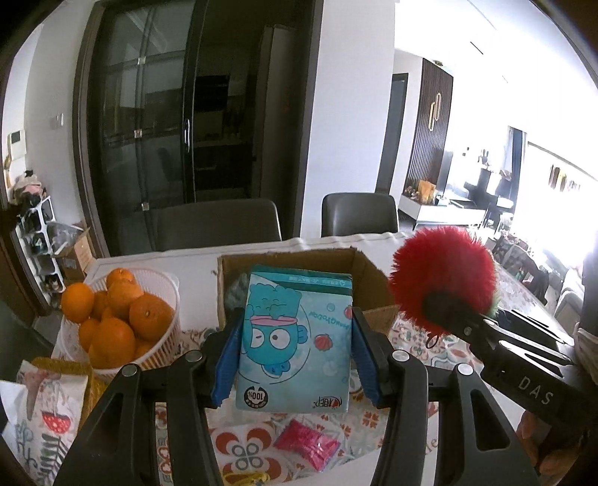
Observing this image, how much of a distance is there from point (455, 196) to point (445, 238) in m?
3.823

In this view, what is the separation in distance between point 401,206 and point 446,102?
170.4cm

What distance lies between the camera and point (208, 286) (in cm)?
49.4

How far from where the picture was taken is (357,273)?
0.391 metres

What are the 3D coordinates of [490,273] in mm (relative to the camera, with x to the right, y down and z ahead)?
(114, 11, 99)

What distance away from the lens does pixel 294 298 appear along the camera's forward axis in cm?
10.6

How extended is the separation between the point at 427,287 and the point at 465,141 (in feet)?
12.502

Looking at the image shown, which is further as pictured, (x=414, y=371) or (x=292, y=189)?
(x=292, y=189)

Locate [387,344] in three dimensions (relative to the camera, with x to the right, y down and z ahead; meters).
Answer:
(0.038, 0.037, 0.085)

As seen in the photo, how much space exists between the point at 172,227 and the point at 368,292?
0.545 metres

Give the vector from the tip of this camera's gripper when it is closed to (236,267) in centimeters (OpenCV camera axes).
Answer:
(-9.1, -1.5, 21.4)

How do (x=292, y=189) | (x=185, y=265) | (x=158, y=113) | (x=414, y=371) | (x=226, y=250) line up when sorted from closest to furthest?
(x=414, y=371) < (x=185, y=265) < (x=226, y=250) < (x=158, y=113) < (x=292, y=189)

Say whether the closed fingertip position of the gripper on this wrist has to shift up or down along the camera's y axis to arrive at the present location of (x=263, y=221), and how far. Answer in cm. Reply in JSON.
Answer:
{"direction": "up", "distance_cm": 13.2}

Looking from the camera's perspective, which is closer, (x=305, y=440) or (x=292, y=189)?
(x=305, y=440)

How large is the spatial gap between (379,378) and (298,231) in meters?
1.628

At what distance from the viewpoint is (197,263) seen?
1.847 ft

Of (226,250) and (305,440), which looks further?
(226,250)

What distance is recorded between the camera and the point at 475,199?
3.097m

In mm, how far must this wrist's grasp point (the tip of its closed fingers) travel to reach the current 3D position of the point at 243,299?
197

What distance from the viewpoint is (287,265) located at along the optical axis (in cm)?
36.7

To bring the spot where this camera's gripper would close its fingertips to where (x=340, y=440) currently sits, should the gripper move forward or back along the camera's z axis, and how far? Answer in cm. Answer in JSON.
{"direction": "forward", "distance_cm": 10.9}

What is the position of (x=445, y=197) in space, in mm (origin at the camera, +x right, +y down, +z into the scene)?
(2190, -834, 2796)

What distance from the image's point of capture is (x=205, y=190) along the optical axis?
296.1cm

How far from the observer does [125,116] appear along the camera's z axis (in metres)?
0.937

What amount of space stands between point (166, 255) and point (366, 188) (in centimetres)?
150.6

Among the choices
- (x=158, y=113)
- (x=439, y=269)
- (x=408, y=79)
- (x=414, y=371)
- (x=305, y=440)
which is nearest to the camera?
(x=414, y=371)

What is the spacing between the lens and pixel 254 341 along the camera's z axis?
9.5 centimetres
